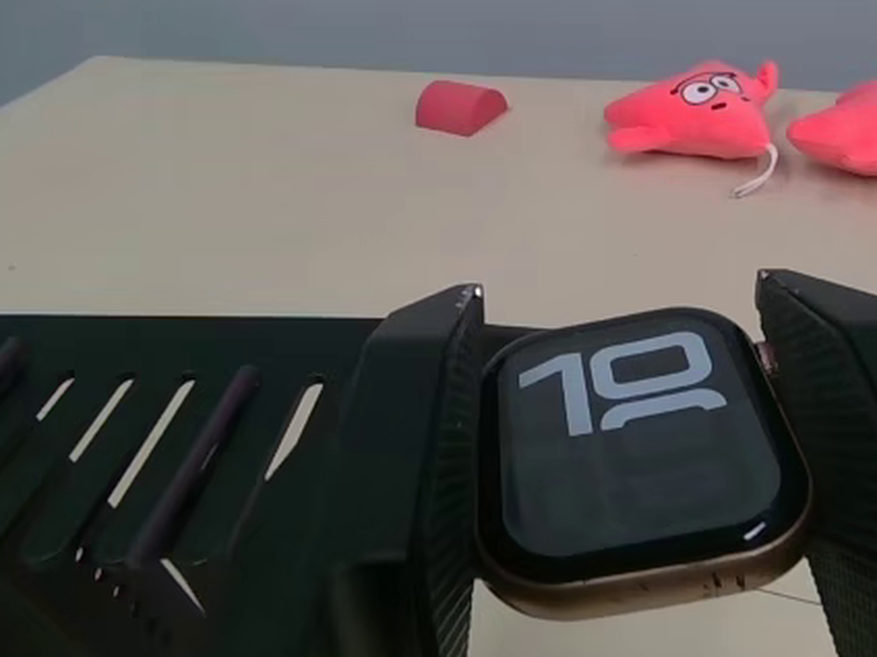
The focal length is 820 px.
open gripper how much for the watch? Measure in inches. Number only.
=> 1.3
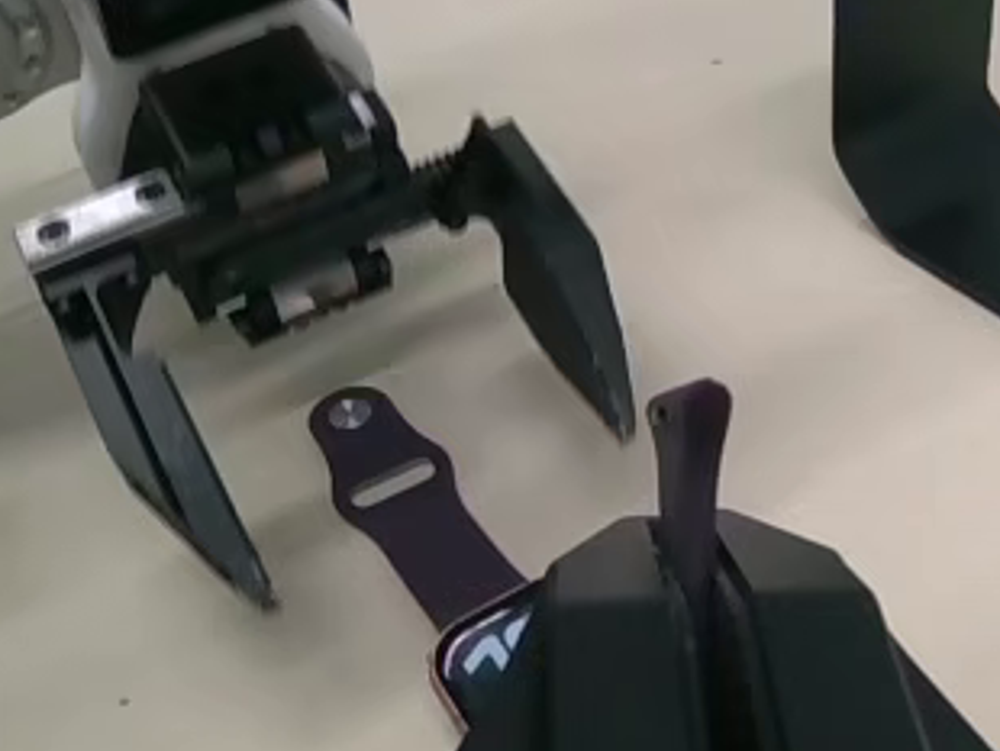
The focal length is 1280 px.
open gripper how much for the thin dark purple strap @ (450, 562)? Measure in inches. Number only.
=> 0.9
